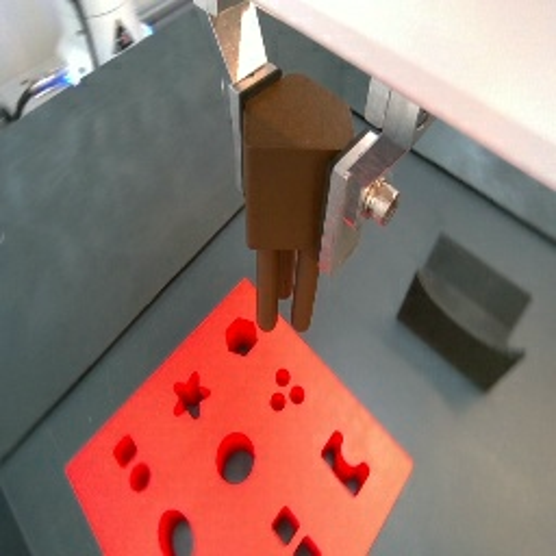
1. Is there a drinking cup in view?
No, there isn't.
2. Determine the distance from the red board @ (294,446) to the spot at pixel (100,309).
0.259 metres
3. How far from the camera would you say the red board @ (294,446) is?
0.318 metres
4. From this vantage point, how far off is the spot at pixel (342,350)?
0.415 metres
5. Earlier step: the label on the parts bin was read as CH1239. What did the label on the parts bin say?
It said CH1239.
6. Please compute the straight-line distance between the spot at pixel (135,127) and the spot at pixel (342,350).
0.330 metres
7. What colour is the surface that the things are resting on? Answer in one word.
Grey
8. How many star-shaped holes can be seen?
There is one star-shaped hole.
